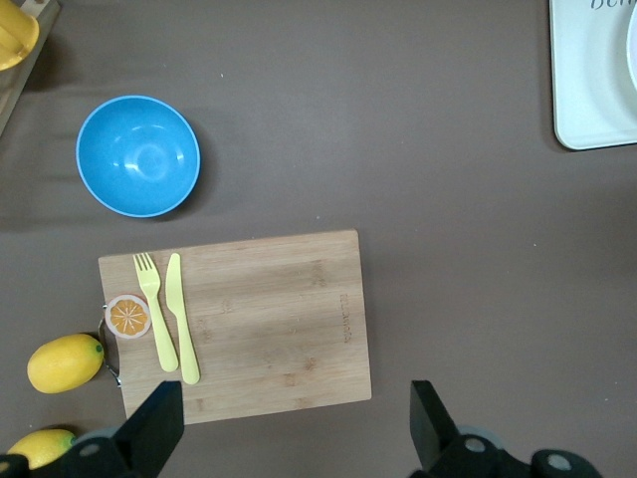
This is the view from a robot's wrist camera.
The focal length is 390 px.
Distance the end effector must still advance to draw even with the cutting board at pixel <275, 308>?
(A) 3in (B) 13in (C) 6in (D) 2in
-> (B)
How much further along its pointing direction must the tool tip go to reach the level of the orange at pixel <126, 316>?
(A) 7in (B) 4in (C) 12in
-> (C)
The orange at pixel <126, 316> is on the left or the right of the end effector?
(A) left (B) right
-> (A)
